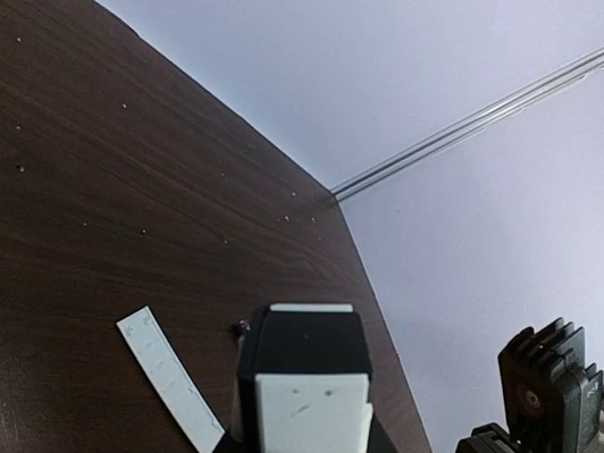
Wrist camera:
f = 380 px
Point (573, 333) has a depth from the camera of 10.1 cm.
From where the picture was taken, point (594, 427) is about 9.6 cm away.
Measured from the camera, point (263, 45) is 47.8 cm away.
